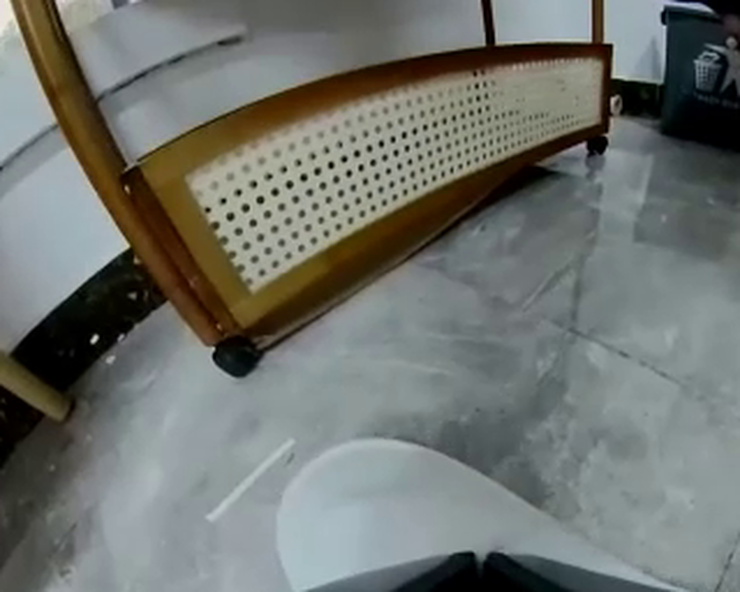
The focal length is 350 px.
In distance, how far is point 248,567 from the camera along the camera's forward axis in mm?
186

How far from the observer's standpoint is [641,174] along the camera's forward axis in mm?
460

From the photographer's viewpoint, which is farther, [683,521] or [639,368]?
[639,368]

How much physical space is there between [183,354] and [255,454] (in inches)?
7.97

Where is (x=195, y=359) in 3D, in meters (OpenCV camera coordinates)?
(-0.195, 0.062, 0.390)

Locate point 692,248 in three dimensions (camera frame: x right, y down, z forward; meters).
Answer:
(0.339, -0.074, 0.283)

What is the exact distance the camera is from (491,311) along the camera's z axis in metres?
0.29

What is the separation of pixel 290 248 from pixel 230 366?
11.8 centimetres

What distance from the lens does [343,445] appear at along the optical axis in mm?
227

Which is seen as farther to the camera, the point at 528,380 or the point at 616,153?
the point at 616,153

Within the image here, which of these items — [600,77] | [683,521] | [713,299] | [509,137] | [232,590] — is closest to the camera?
[683,521]

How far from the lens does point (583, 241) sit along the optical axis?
34.1 centimetres

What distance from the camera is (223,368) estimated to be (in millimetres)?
328

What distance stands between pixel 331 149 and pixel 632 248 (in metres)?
0.31

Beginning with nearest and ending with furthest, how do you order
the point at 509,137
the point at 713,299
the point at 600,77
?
1. the point at 713,299
2. the point at 509,137
3. the point at 600,77

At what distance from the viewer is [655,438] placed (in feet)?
0.50

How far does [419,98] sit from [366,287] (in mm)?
193

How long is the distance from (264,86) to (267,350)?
1.364ft

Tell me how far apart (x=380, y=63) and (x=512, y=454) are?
1.074 feet

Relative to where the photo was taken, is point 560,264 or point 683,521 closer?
point 683,521

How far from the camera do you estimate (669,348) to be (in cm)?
19.9

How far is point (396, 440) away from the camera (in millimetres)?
223

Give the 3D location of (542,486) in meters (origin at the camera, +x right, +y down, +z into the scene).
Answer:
(0.094, 0.108, 0.161)
